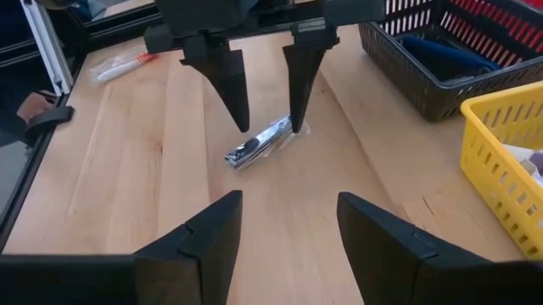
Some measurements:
To bring the fingertips to the yellow bin @ 504,113, the gripper must move 14cm right, 2cm up and 8cm forward.
The planar move that aligns the end effector with the black bin @ 489,28 is 19cm right and 8cm up.
